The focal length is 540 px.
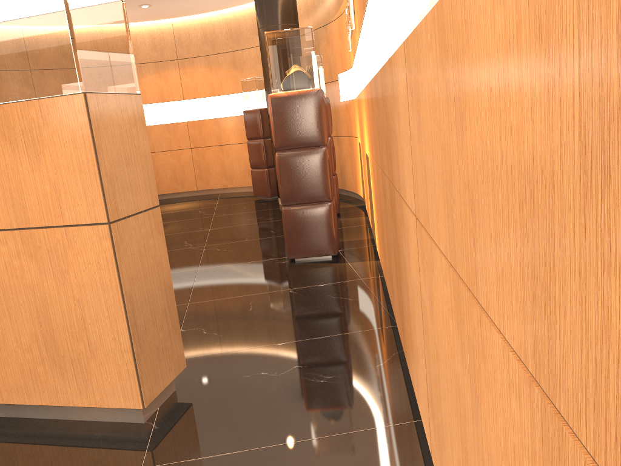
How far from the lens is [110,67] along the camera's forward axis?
2237 mm

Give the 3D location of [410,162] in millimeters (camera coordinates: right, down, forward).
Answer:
(306, -213, 1637)

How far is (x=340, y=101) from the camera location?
8063 mm

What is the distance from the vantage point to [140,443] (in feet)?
7.47

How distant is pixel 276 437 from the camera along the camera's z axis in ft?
7.24

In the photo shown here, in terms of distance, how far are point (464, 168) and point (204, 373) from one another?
2.29 metres

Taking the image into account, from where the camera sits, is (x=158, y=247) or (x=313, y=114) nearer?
(x=158, y=247)

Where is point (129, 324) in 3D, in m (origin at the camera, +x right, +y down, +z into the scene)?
(-0.76, 0.39, 2.27)

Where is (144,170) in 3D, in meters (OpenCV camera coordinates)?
(-0.75, -0.28, 2.43)

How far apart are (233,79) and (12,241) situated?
8182 millimetres

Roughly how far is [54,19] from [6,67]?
0.29m

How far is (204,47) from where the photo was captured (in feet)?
32.8

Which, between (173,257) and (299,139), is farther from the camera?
(173,257)

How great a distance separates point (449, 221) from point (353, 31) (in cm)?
469

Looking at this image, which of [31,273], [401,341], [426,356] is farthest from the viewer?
[401,341]

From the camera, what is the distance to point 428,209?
4.46ft

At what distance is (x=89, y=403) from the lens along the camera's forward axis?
2408 mm

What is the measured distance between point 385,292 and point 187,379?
5.22 feet

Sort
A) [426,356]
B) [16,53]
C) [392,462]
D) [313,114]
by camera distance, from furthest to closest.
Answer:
[313,114] > [16,53] > [392,462] > [426,356]

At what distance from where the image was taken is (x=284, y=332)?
3.29 meters

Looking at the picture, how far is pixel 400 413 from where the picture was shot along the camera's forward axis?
2284 mm

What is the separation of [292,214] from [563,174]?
4.31 metres

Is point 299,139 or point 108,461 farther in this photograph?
point 299,139
